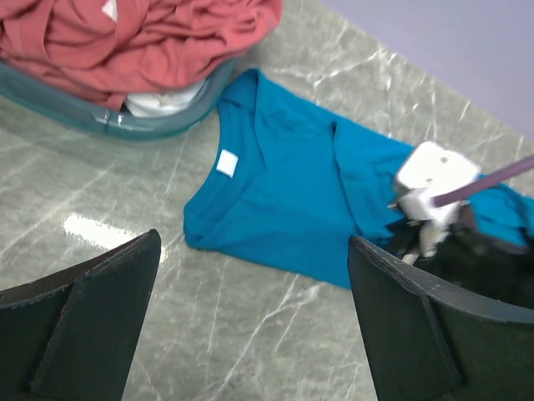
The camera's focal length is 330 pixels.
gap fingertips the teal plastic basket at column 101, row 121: 198 millimetres.
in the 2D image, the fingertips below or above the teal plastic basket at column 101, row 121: Below.
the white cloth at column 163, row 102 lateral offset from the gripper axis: 106 millimetres to the left.
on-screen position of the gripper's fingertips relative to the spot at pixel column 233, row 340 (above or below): Above.
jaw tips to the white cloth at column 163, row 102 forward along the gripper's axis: 219 millimetres.
